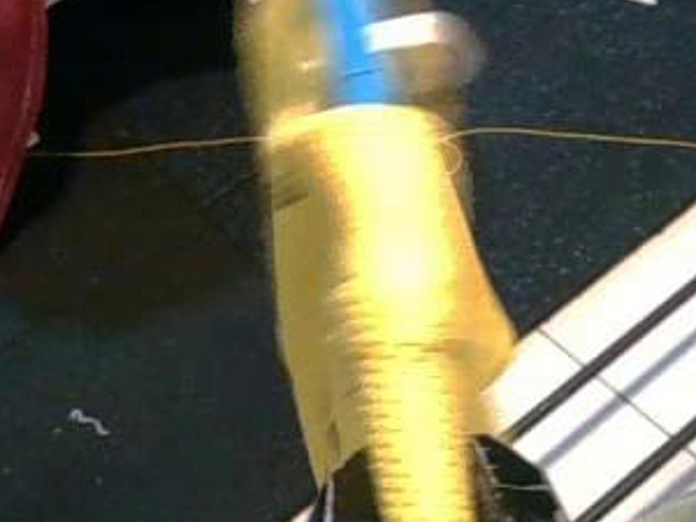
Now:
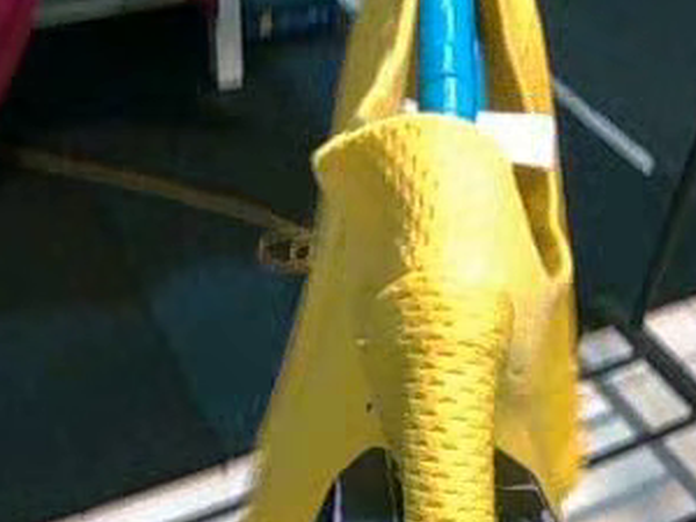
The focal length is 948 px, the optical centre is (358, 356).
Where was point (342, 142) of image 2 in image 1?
moved
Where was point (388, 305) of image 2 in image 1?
moved
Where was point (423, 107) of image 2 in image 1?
moved
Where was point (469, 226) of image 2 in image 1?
moved
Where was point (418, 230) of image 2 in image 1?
moved
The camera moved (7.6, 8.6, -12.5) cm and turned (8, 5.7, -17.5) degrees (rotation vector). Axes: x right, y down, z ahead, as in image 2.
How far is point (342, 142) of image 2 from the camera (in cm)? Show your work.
Match in image 1: it moved, so can't triangulate
Estimated depth ≈ 10.1 cm
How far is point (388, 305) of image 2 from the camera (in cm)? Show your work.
Match in image 1: it moved, so can't triangulate
Estimated depth ≈ 8.5 cm
